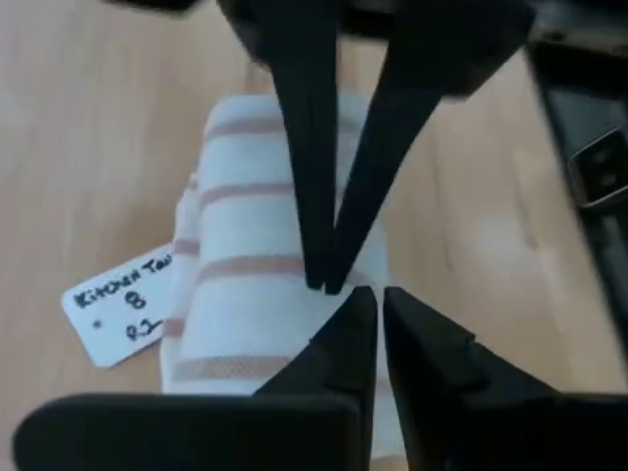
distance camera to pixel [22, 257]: 17.6 cm.
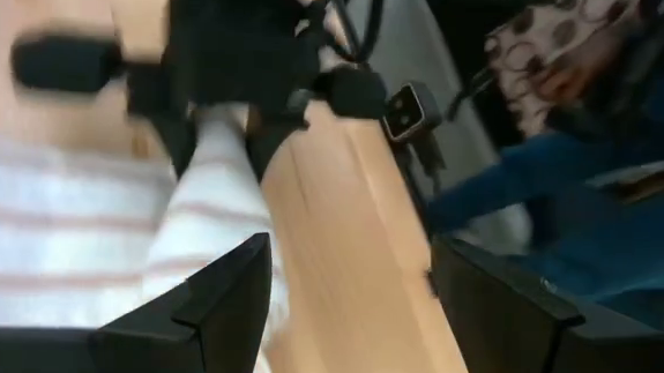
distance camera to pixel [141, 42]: 29.0 cm.
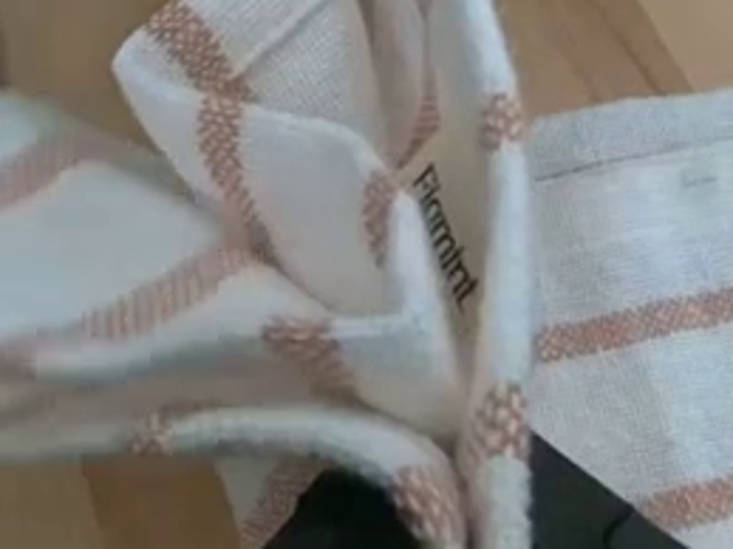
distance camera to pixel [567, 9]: 20.5 cm.
